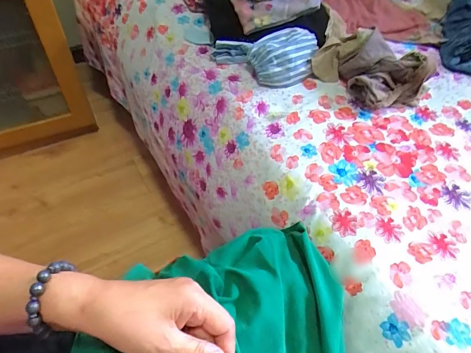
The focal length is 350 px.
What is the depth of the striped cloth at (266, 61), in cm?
61.9
